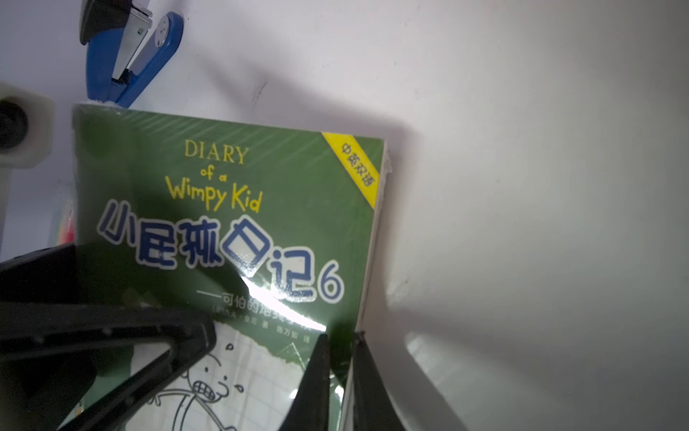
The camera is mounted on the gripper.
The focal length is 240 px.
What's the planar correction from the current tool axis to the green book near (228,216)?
Left: 49 millimetres, up: 39 millimetres
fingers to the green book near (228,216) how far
Around 70 millimetres
